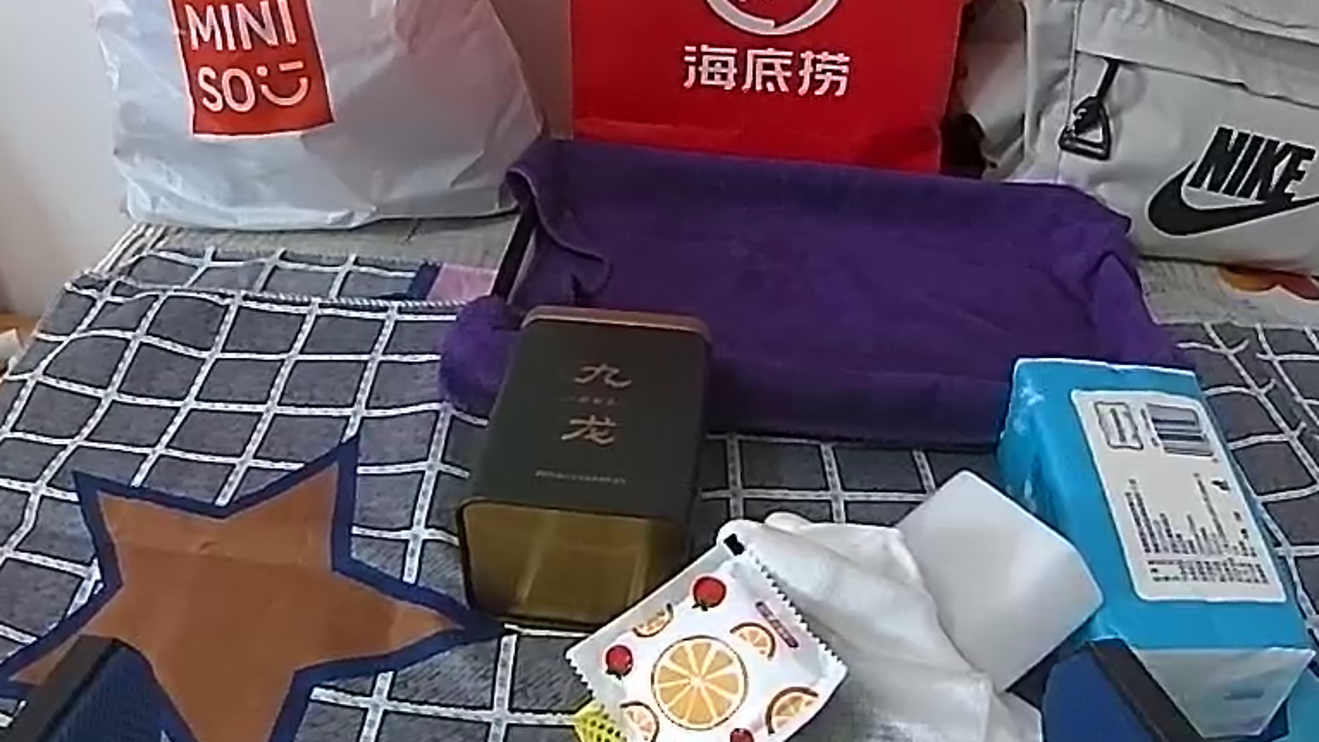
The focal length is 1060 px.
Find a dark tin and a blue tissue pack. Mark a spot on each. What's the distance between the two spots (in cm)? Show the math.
Dark tin: at (589, 469), depth ≈ 35.9 cm
Blue tissue pack: at (1157, 529), depth ≈ 34.1 cm
Difference across the image ≈ 20.6 cm
Depth difference = 35.9 - 34.1 = 1.8 cm
Total distance = √(difference across the image² + depth difference²) = √(20.6² + 1.8²) = 20.7 cm
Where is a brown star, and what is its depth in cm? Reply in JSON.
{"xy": [245, 598], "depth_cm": 38.1}
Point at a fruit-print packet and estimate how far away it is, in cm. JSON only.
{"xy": [710, 684], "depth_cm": 28.7}
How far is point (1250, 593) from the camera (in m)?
0.32
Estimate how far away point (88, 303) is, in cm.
53.3
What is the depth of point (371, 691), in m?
0.35
